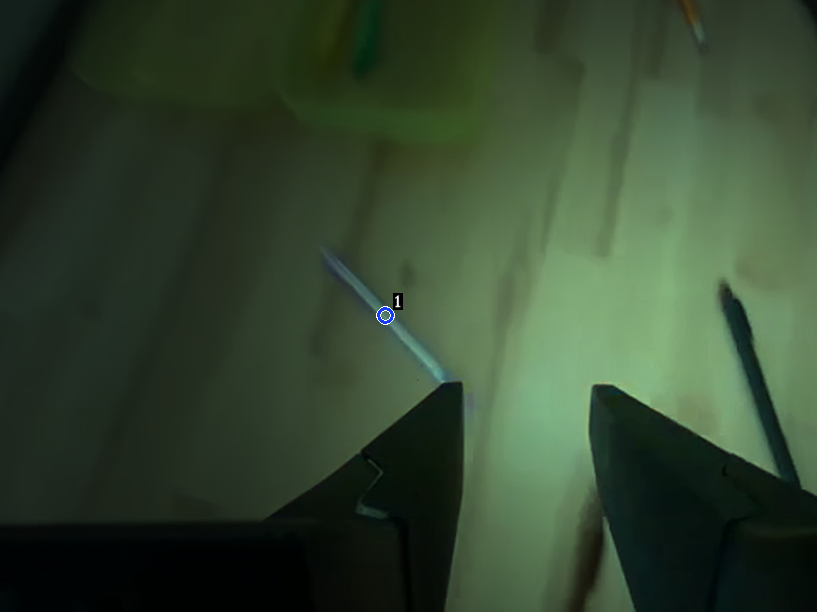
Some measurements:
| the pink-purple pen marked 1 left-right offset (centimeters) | left: 6.9 |
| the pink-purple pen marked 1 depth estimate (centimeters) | 34.9 |
